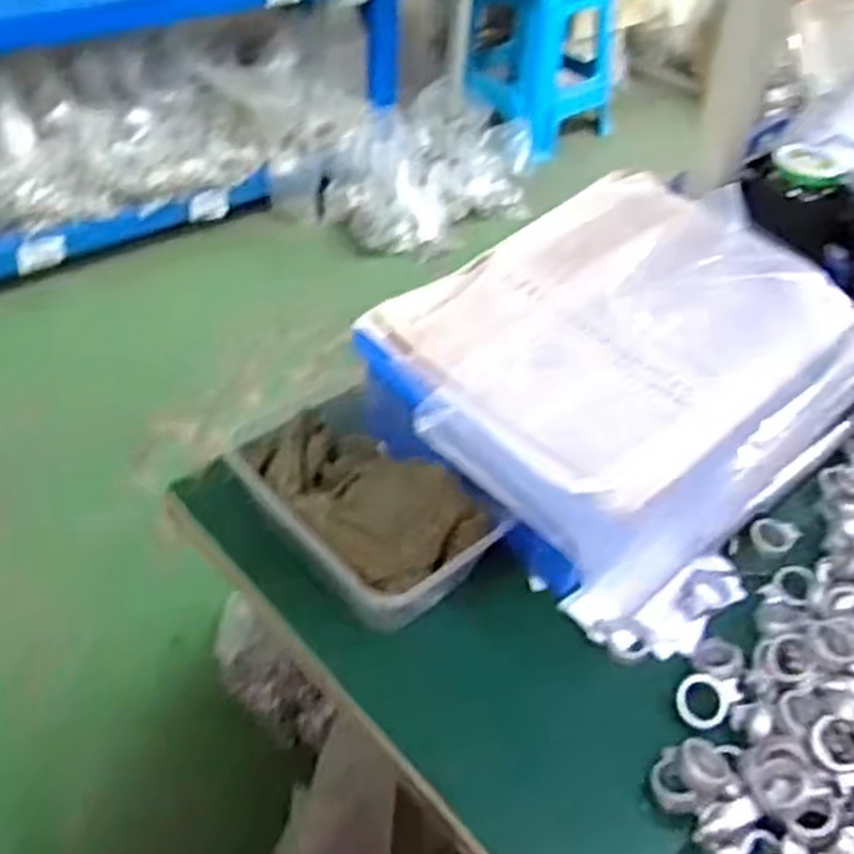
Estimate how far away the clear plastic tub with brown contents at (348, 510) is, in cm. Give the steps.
Edges: (274, 423), (448, 596)
Real span ≈ 14.6 cm
Apparent span = √((448 - 274)² + (596 - 423)²) = 245 px
Focal length ≈ 910 px
Distance from the camera = focal length × real span / apparent span = 910 × 14.6 / 245 = 54.2 cm
